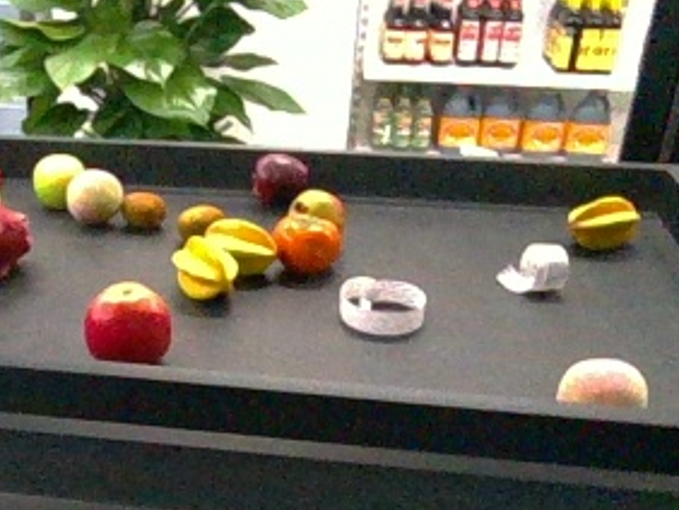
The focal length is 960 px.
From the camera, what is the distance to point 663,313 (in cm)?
118.1

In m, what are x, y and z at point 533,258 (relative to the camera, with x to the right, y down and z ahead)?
(0.225, 0.008, 1.204)

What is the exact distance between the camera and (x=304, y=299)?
117.6 cm

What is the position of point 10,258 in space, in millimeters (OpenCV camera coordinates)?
(-410, 2, 1166)

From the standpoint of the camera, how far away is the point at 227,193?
1.517 meters

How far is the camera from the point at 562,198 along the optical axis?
1497 millimetres

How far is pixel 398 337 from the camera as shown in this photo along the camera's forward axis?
1.104 m

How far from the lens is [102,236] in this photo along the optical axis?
4.336ft

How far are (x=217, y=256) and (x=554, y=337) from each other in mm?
397

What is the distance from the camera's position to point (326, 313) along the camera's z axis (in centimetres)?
114.5

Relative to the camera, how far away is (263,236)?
1224 millimetres

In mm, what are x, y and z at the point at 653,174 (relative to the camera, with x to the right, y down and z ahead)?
(438, -108, 1478)

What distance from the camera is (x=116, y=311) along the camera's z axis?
987 millimetres
